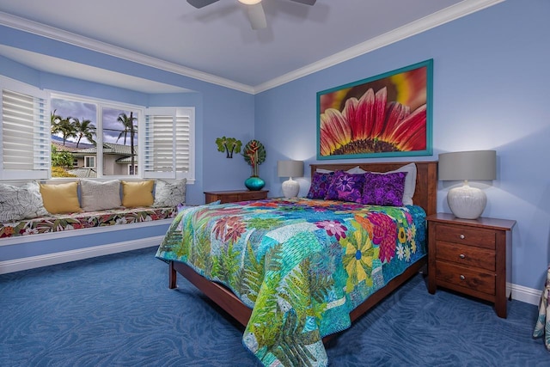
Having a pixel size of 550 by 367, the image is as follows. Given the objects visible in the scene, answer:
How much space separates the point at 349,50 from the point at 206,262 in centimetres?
326

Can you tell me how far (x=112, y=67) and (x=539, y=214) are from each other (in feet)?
16.6

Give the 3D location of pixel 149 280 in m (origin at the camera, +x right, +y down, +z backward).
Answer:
(-1.31, 1.01, -2.72)

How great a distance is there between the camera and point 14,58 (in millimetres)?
3205

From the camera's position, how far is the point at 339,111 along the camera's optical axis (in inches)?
148

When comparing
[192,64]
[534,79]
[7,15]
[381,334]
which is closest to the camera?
[381,334]

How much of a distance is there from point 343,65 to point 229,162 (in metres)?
2.59

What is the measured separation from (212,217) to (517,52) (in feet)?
9.97

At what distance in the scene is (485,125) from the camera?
251cm

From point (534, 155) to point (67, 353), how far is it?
150 inches

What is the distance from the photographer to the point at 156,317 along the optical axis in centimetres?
203

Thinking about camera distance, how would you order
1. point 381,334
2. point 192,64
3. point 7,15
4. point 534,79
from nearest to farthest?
point 381,334, point 534,79, point 7,15, point 192,64

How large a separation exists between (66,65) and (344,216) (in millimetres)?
3947

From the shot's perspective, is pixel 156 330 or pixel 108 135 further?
pixel 108 135

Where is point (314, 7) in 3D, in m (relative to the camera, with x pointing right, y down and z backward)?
(0.40, -1.80, -2.67)

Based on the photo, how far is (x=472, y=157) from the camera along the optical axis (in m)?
2.23

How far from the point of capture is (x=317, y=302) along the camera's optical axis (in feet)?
4.66

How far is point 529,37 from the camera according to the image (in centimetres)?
227

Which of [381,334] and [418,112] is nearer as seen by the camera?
[381,334]

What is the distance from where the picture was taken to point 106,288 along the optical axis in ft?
8.32

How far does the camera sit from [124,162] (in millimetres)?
4531

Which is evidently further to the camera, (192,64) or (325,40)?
(192,64)

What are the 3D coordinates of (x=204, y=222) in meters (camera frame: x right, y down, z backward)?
(-0.55, 0.31, -2.06)
